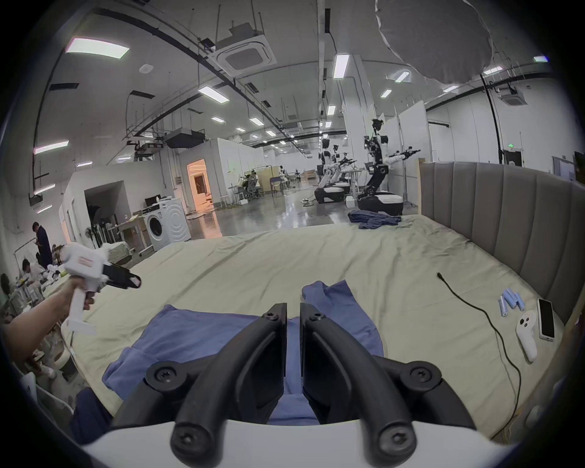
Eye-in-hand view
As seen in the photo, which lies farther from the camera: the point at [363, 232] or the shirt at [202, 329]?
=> point at [363, 232]
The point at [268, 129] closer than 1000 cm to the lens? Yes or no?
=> yes
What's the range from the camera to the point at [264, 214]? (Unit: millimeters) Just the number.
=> 4196
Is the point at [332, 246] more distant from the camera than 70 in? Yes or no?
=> no
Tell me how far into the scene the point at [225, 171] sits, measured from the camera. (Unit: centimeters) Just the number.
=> 694.0
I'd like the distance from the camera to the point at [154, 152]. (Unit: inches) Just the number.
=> 227.7
